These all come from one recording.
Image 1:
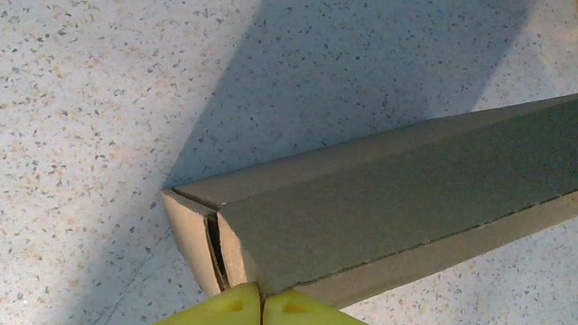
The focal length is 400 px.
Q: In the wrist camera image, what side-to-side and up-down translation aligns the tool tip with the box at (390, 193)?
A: Go 3.8 centimeters to the right and 1.1 centimeters up.
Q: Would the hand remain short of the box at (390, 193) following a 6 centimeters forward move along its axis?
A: No
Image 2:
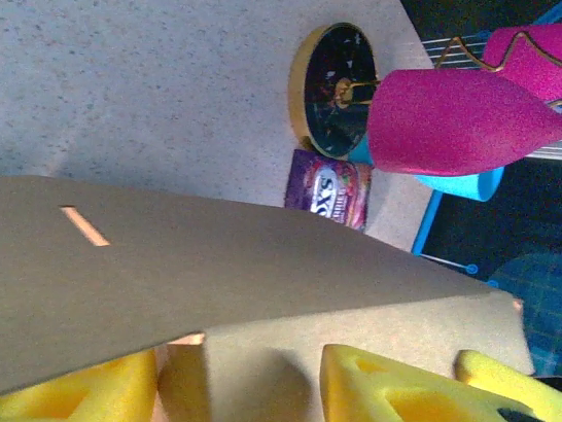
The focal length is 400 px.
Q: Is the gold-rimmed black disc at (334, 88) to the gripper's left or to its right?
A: It's right for the gold-rimmed black disc at (334, 88).
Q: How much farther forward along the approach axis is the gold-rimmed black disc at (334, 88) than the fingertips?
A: Roughly 41.6 centimeters ahead of the tips.
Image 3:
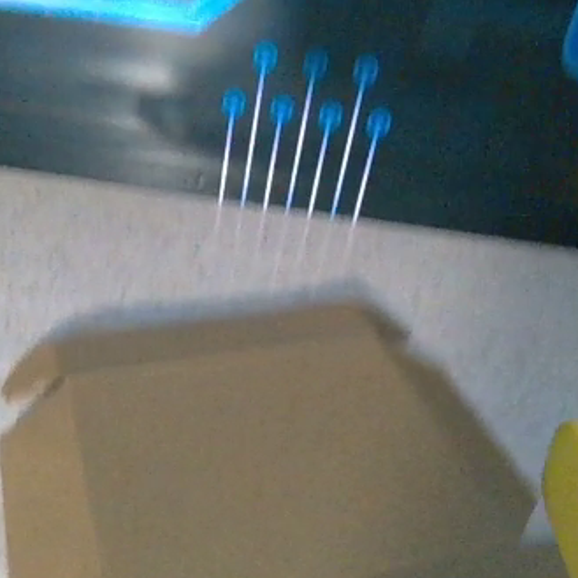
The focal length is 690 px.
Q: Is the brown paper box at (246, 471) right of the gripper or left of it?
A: Right, judging by the image.
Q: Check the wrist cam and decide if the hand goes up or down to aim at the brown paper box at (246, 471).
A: Go down.
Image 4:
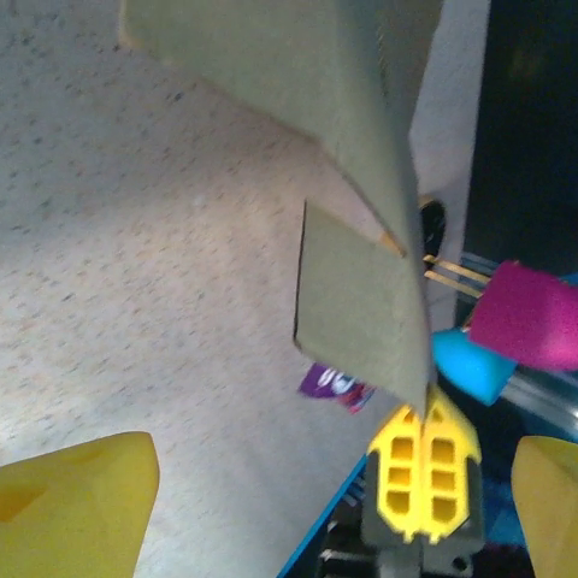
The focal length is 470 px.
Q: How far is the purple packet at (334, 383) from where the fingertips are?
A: roughly 44.7 centimeters
